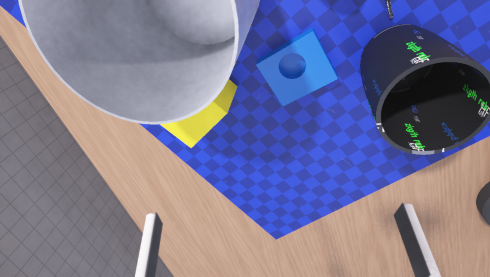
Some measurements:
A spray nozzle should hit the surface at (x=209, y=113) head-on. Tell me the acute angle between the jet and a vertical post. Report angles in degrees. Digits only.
0
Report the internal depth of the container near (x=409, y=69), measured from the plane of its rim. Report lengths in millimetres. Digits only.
106
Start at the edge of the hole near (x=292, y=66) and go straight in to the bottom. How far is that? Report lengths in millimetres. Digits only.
13
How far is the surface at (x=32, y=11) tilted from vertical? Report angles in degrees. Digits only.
1
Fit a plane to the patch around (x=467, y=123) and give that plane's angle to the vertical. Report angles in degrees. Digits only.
0
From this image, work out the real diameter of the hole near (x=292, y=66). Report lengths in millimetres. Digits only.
28
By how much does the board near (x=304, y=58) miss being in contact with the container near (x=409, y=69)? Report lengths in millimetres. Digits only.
22
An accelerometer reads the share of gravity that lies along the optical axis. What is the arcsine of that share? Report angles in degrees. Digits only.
56
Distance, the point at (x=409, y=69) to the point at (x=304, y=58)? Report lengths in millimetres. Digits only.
118
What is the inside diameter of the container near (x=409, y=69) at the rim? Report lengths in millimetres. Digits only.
74
